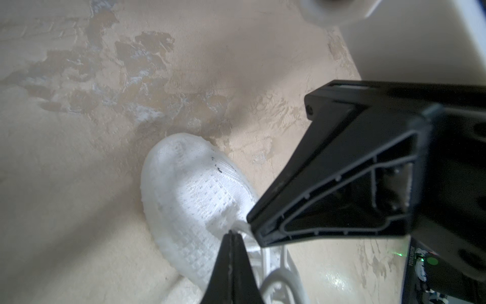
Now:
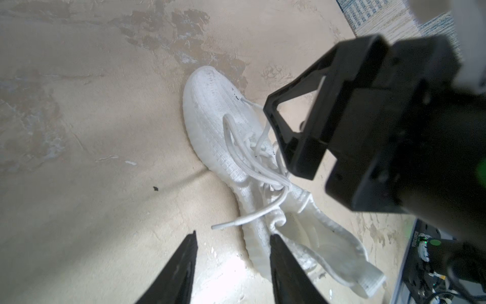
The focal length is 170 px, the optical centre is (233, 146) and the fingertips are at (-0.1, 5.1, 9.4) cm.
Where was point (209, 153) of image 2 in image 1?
[186, 267]
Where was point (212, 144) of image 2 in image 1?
[188, 257]
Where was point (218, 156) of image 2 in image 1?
[196, 268]
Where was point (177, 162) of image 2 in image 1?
[141, 279]
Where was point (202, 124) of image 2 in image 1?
[171, 235]
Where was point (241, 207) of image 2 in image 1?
out of view
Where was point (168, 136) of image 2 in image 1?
[125, 244]
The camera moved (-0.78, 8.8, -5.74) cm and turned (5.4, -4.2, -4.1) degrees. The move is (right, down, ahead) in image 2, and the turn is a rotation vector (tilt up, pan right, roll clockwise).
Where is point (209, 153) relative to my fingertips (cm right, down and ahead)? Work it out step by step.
Same point in image 1: (186, 267)
Lens distortion: small
With the camera's turn undone = (186, 267) rotated by (-5.4, 4.2, 4.1) degrees = (187, 287)
Shift in y = 287 − 153 = 134 px
Pixels from centre = 287 − 146 = 141 px
Depth = (focal length × move down − pixels from centre × move ahead) ÷ shift = (170 × 8.8 − 141 × (-5.74)) ÷ 134 = (1496 − (-809.34)) ÷ 134 = 2305.34 ÷ 134 = 17.2 cm
Right of the camera = (x − centre x) × depth ÷ focal length = (209 − 233) × 17.2 ÷ 170 = -2.4 cm
Down from the camera = (y − centre y) × depth ÷ focal length = (153 − 146) × 17.2 ÷ 170 = 0.7 cm
Offset = (right, down, depth) − fingertips = (-2.4, 0.7, 17.2) − (-0.1, 5.1, 9.4) = (-2.3, -4.4, 7.8) cm
Between the fingers? no
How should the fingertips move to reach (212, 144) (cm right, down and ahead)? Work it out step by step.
Same point in image 1: (188, 257)
Lens distortion: small
With the camera's turn undone = (188, 257) rotated by (-5.4, 4.2, 4.1) degrees = (190, 276)
Shift in y = 276 − 144 = 132 px
Pixels from centre = 276 − 146 = 130 px
Depth = (focal length × move down − pixels from centre × move ahead) ÷ shift = (170 × 8.8 − 130 × (-5.74)) ÷ 132 = (1496 − (-746.2)) ÷ 132 = 2242.2 ÷ 132 = 17.0 cm
Right of the camera = (x − centre x) × depth ÷ focal length = (212 − 233) × 17.0 ÷ 170 = -2.1 cm
Down from the camera = (y − centre y) × depth ÷ focal length = (144 − 146) × 17.0 ÷ 170 = -0.2 cm
Offset = (right, down, depth) − fingertips = (-2.1, -0.2, 17.0) − (-0.1, 5.1, 9.4) = (-2.0, -5.3, 7.6) cm
Between the fingers? no
